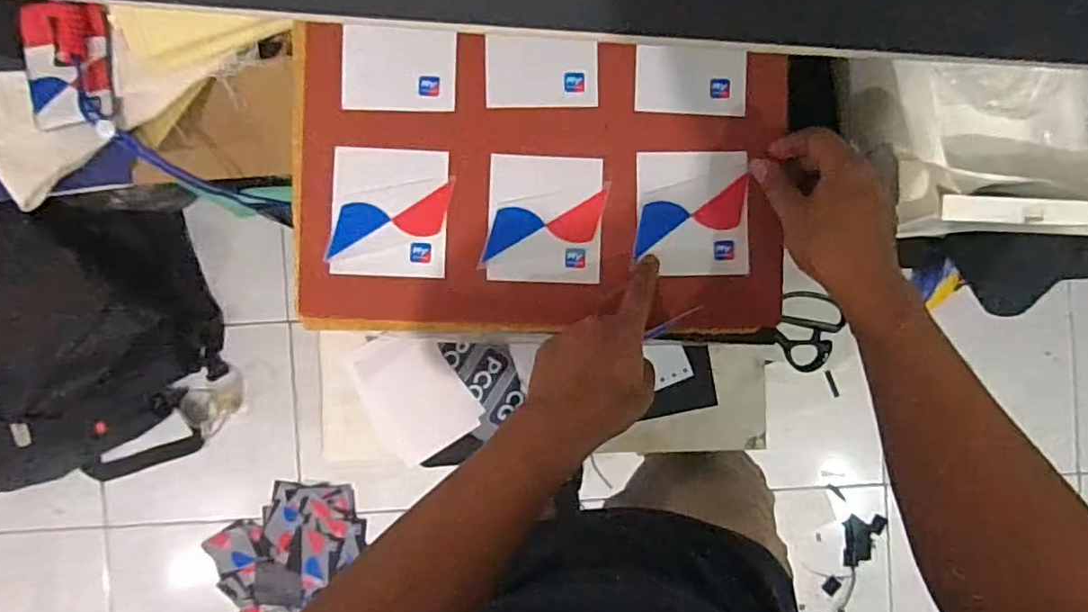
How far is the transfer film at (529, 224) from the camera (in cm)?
49.3
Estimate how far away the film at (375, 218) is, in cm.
48.5
